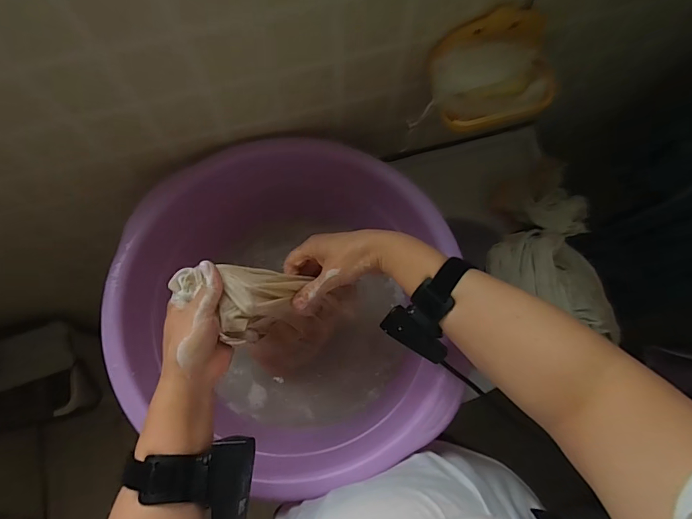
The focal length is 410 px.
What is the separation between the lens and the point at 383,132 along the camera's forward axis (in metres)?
0.631

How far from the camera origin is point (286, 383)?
58.0 cm

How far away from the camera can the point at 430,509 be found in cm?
33.4

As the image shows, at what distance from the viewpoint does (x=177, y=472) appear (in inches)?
12.71

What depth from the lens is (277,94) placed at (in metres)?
0.488

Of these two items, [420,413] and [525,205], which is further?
[525,205]

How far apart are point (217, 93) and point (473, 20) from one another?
0.293m

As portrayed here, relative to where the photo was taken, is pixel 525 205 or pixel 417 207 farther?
pixel 525 205

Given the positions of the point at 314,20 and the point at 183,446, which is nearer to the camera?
the point at 183,446

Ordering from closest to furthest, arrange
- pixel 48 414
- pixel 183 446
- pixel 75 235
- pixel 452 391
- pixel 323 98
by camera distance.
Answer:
pixel 183 446, pixel 452 391, pixel 323 98, pixel 75 235, pixel 48 414

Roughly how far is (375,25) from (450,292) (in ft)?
0.930

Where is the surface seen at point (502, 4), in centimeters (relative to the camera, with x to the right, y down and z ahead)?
(16.7, -27.0, 45.4)

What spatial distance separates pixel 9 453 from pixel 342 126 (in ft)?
3.859

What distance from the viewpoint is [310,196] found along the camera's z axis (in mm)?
599

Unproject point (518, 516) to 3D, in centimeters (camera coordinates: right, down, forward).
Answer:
(15.7, 23.5, 36.5)

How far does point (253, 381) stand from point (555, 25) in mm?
606

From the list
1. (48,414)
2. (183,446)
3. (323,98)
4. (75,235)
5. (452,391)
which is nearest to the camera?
(183,446)

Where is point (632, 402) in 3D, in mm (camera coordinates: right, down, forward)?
(181, 91, 259)

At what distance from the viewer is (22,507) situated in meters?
1.003

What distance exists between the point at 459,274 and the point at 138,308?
0.385 metres

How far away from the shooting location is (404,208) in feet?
1.759

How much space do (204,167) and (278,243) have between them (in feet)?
0.540

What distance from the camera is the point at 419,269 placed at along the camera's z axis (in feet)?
1.286
